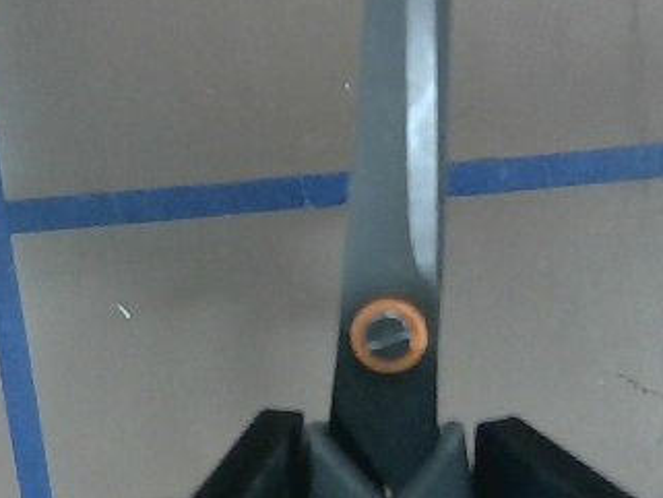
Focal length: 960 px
The surface at 255,271 vs the surface at 438,191, which is nearer the lens? Answer in a sentence. Answer: In the comparison between the surface at 255,271 and the surface at 438,191, the closer to the camera is the surface at 438,191.
How far does the surface at 544,486 lie from the point of view of this shot? Answer in a sentence. Answer: The camera is separated from the surface at 544,486 by 125mm.
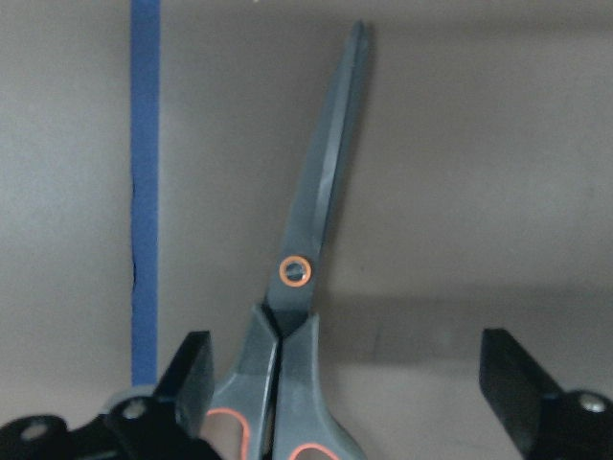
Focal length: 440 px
The surface at 322,155 vs the surface at 13,437, which is nearer the lens? Answer in a sentence. Answer: In the comparison between the surface at 322,155 and the surface at 13,437, the closer to the camera is the surface at 13,437.
How far does the surface at 270,424 lie from the point of view of this shot? Answer in a sentence. Answer: The camera is separated from the surface at 270,424 by 151mm.
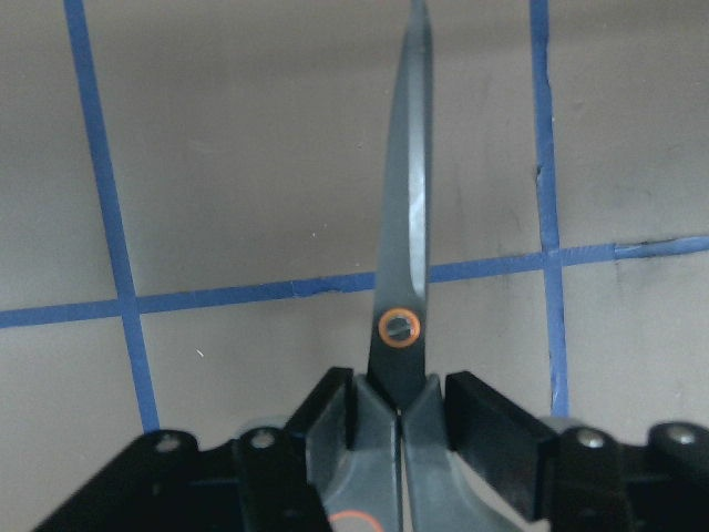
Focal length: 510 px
The surface at 199,515 vs the surface at 459,210, which is nearer the lens? Answer in a sentence. Answer: In the comparison between the surface at 199,515 and the surface at 459,210, the closer to the camera is the surface at 199,515.
How far does the surface at 245,39 lie from the point of view of this shot? Answer in a sentence. Answer: The camera is separated from the surface at 245,39 by 268mm.
